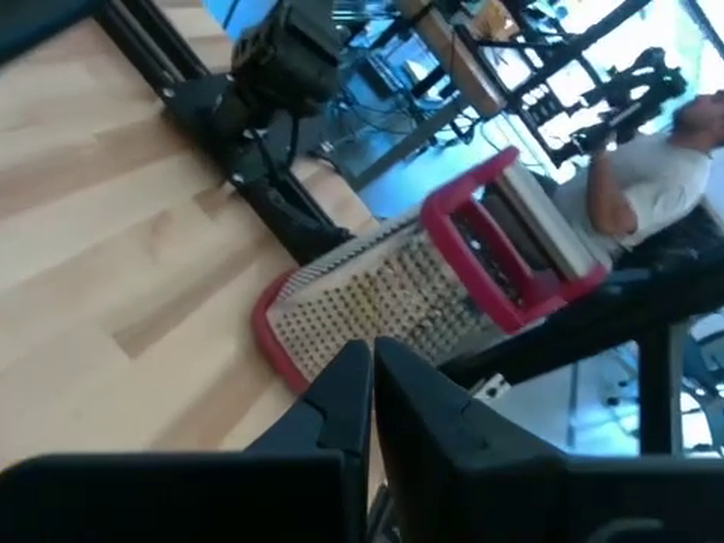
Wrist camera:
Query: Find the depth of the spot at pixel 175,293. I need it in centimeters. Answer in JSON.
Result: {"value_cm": 39.1}
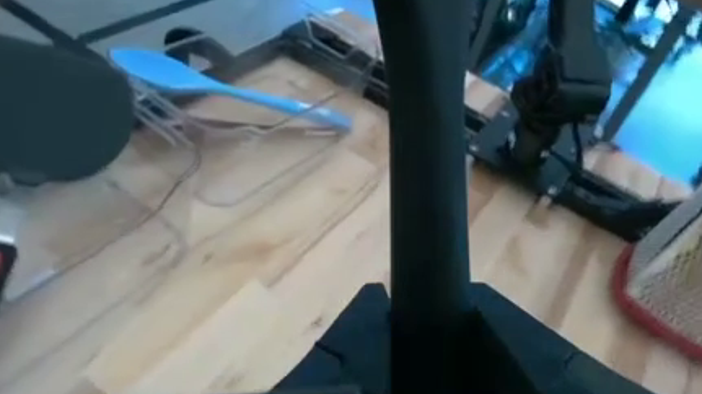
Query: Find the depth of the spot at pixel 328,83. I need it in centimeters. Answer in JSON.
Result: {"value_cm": 73.1}
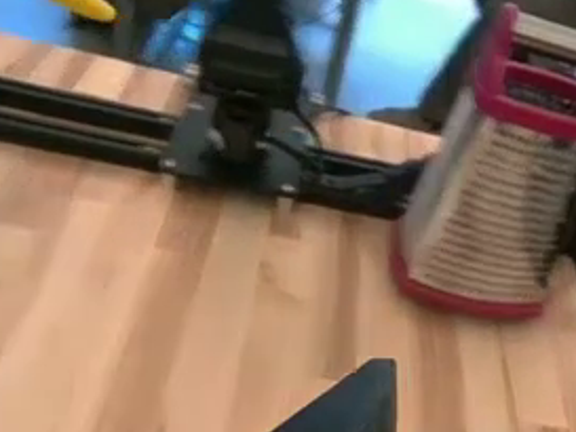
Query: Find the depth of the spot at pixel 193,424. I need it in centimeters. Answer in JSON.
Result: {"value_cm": 47.6}
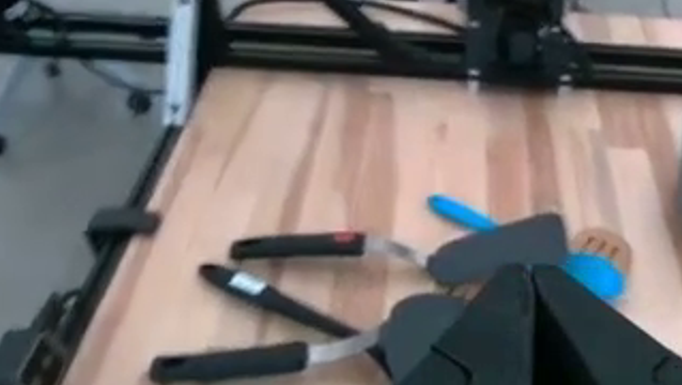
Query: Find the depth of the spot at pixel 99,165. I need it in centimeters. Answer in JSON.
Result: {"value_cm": 200.1}
